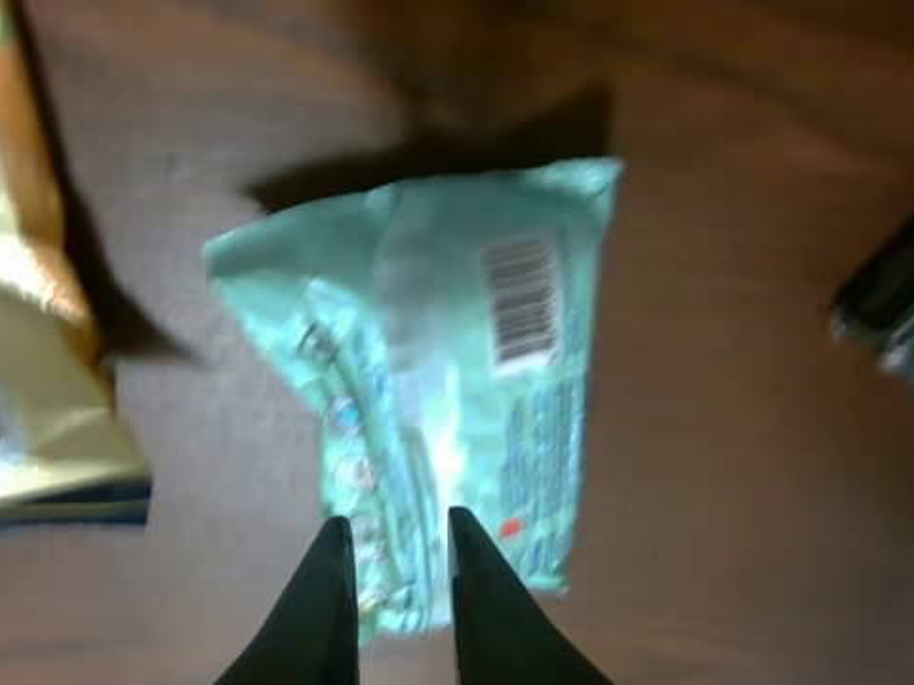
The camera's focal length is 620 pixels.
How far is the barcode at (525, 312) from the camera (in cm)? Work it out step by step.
True size ≈ 2.5 cm
Edge pixels: (516, 242), (533, 365)
Apparent size = √((533 − 516)² + (365 − 242)²) = 124 px
Depth = focal length × true size ÷ apparent size = 620 × 2.5 ÷ 124 = 12.5 cm
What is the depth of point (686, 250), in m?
0.144
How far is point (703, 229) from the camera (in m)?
0.142
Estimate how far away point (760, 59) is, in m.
0.124
